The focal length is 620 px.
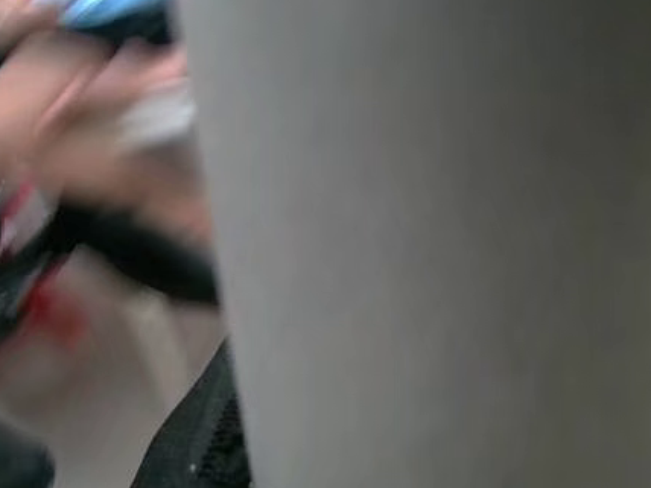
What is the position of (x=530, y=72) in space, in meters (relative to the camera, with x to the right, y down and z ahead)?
(0.015, -0.012, 0.043)

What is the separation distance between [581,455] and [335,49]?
43 millimetres

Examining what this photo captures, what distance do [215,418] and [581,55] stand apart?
52 mm

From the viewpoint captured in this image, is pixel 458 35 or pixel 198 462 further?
pixel 198 462

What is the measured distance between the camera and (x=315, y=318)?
0.06 metres

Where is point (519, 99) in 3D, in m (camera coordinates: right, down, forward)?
(0.014, -0.011, 0.044)

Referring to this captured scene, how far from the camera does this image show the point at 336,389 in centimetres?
6.1

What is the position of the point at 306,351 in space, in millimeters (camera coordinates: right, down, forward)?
(-2, 11, 61)

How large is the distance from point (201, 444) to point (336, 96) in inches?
1.55

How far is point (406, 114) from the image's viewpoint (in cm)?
4.7

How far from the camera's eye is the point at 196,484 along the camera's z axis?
6.3cm

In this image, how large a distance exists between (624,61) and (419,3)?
0.01 meters

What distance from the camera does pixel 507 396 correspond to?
0.05 meters

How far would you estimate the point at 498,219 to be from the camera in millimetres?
48

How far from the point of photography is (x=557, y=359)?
5.2 centimetres

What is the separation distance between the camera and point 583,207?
0.150ft

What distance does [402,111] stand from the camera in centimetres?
4.8
